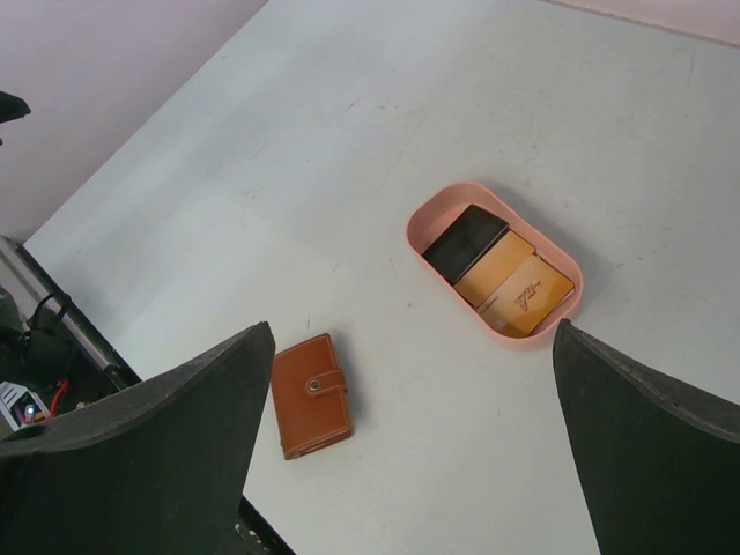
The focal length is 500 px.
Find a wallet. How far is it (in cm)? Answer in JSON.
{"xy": [309, 386], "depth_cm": 48.3}
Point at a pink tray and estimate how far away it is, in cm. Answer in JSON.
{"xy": [442, 208], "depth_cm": 54.3}
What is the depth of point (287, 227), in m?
0.617
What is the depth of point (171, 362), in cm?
57.4
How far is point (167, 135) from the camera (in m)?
0.764
